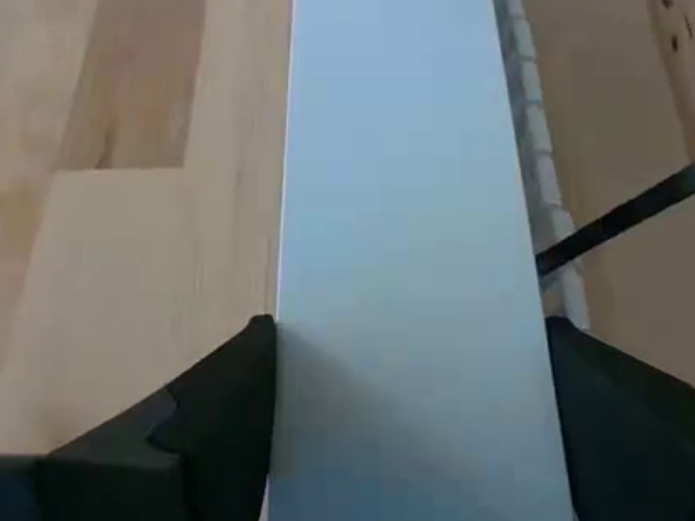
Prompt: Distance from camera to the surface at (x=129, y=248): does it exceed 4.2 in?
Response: Yes.

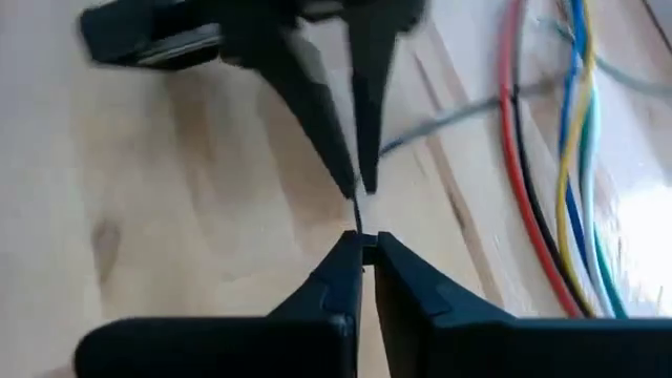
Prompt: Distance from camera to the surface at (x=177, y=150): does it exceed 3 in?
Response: Yes.

